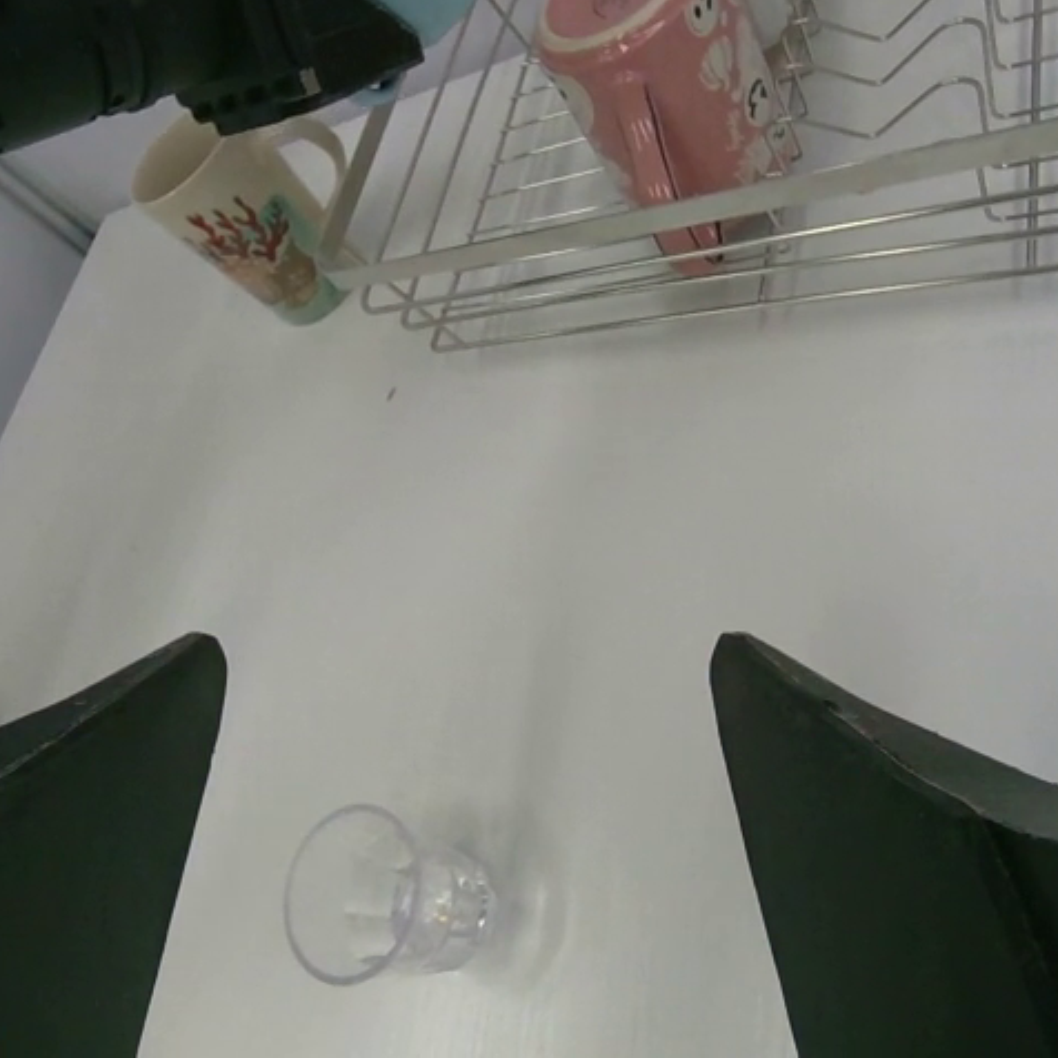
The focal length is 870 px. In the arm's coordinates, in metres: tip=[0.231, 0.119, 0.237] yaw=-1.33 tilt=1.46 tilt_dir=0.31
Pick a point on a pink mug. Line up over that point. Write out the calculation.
Pink mug: pixel (661, 74)
Going straight down, the gripper lands at: (786, 878)
Offset right in the picture ≈ 0.034 m, ignoring height (the point only appears left of the landing spot because of the viewpoint)
Offset up in the picture ≈ 0.297 m
Picture right, in the arm's axes = (cos(yaw), sin(yaw)) = (cos(-1.33), sin(-1.33)) = (0.238, -0.971)
Picture up, in the arm's axes = (-sin(yaw), cos(yaw)) = (0.971, 0.238)
Move = offset right × picture right + offset up × picture up = 0.034 × (0.238, -0.971) + 0.297 × (0.971, 0.238) = (0.296, 0.038) m
Goal = tip + move = (0.231, 0.119) + (0.296, 0.038) = (0.527, 0.157) m
Length of the move = √(0.296² + 0.038²) = 0.298 m
Lined up already (within 0.02 m)? 0.298 ≥ 0.02, so no
